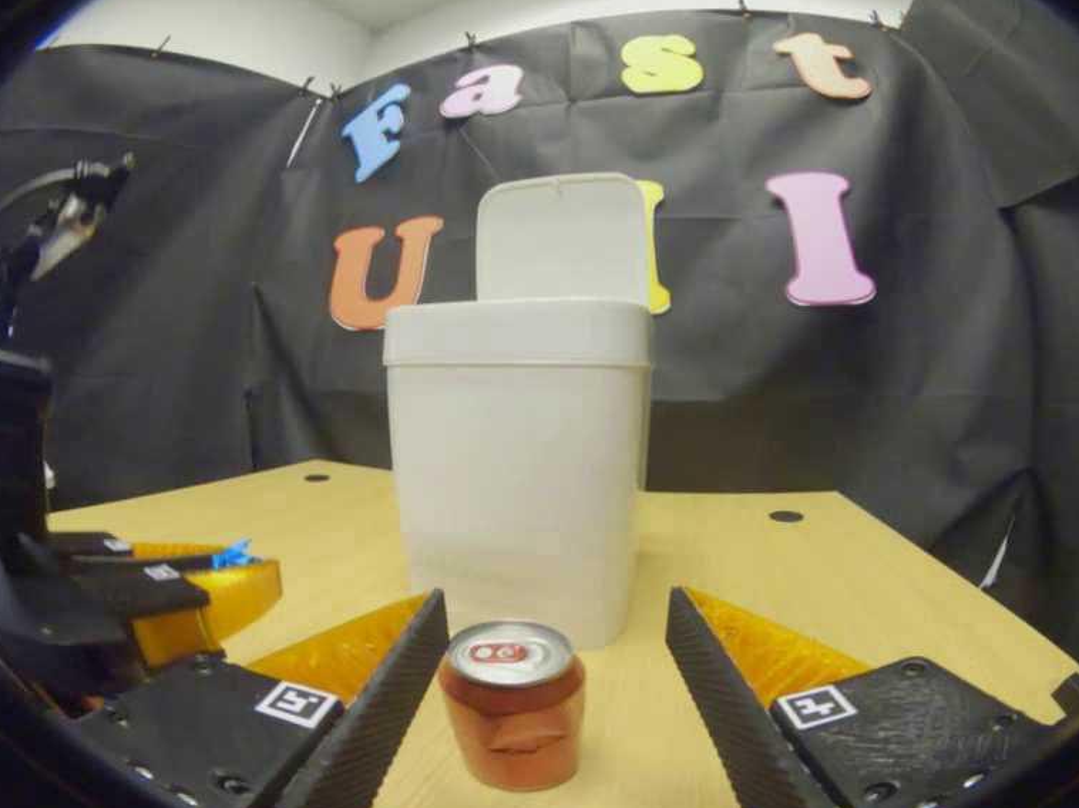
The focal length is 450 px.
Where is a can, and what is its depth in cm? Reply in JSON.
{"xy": [511, 673], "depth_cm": 16.5}
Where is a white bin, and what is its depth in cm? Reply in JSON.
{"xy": [518, 364], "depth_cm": 28.8}
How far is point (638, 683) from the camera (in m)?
0.268
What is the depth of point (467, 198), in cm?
90.2
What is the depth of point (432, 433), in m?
0.307
